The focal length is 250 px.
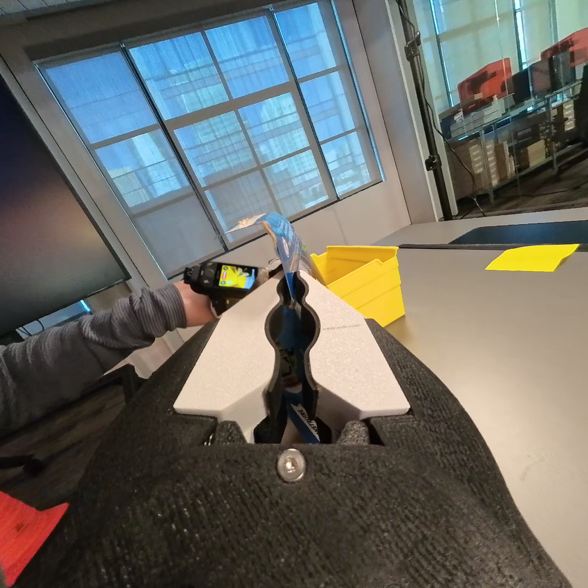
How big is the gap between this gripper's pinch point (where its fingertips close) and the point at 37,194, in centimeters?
148.4

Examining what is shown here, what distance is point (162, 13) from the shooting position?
2.262 meters

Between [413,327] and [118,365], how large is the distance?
105.75 inches

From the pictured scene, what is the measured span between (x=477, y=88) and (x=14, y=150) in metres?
4.262

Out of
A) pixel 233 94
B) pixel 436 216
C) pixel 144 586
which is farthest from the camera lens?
pixel 436 216

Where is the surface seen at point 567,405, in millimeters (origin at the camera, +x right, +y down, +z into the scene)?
(196, 80, 177)

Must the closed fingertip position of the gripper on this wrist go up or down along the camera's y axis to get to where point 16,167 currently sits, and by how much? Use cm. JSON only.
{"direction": "up", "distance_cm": 50.9}

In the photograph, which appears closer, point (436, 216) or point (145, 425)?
point (145, 425)

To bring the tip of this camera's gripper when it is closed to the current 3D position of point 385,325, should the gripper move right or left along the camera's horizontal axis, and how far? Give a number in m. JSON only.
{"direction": "right", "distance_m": 0.130}

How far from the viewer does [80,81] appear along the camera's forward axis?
2.215 meters

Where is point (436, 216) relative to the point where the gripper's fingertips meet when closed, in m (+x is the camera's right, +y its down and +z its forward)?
(1.783, -0.952, 2.938)

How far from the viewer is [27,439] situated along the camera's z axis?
215.9cm

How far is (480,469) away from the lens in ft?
0.173

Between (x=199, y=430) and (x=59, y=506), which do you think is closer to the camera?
(x=199, y=430)

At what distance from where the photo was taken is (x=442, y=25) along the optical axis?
3.215m

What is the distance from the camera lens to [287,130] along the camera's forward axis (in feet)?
9.397

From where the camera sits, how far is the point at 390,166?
127.61 inches

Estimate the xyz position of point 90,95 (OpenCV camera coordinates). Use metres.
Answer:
(-1.859, -1.817, 2.254)

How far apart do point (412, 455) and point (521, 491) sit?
6.47 inches

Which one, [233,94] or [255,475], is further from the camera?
[233,94]

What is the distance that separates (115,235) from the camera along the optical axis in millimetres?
2405

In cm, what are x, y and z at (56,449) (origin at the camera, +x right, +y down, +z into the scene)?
(-175.4, 115.1, 182.4)

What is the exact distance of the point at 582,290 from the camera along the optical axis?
267 millimetres

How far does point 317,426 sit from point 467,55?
5253 millimetres

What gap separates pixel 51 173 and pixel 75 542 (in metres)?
1.542

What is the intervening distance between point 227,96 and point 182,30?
62.9cm

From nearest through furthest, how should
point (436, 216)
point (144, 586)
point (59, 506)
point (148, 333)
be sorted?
point (144, 586)
point (148, 333)
point (59, 506)
point (436, 216)
